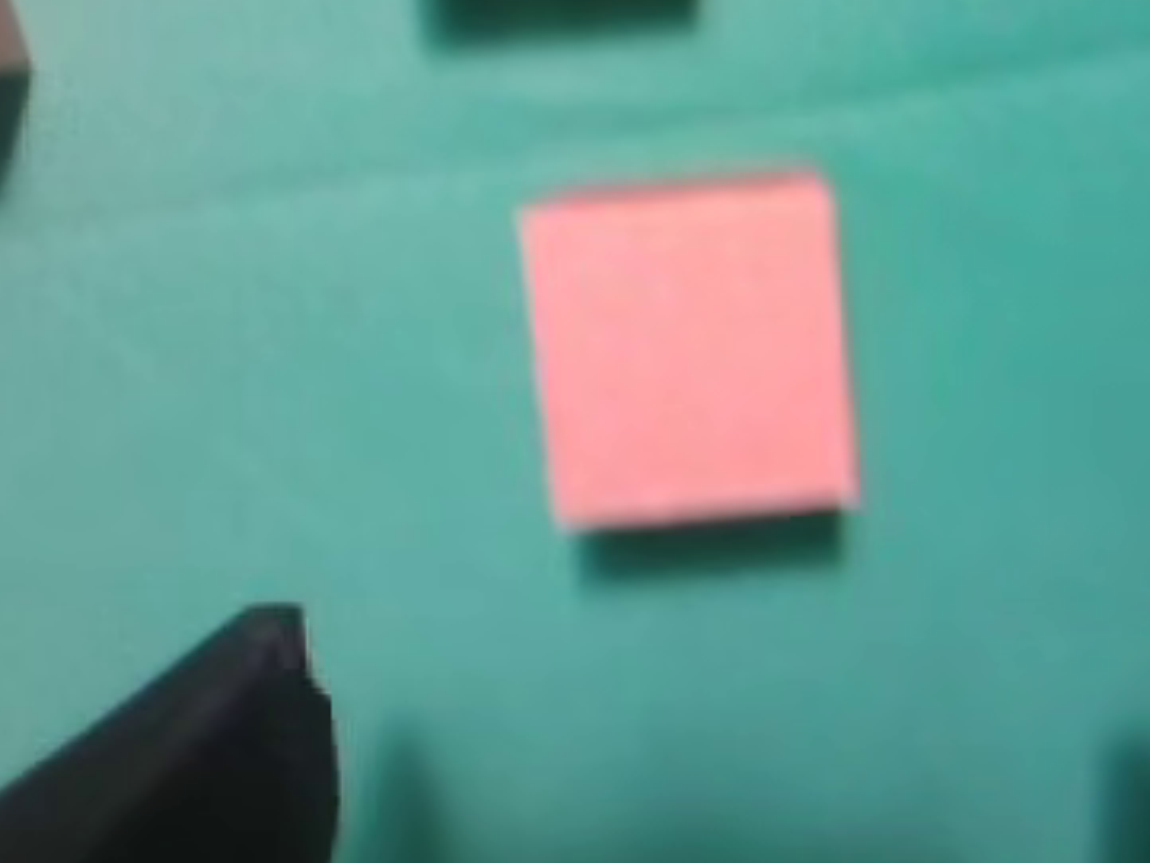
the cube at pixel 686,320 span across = 0.030 m
